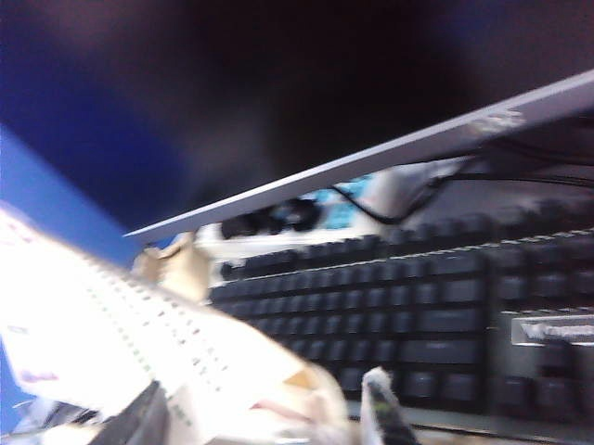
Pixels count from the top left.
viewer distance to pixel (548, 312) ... 0.228 m
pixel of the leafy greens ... Not in frame
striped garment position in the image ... Can't see any striped garment
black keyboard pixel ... (436, 306)
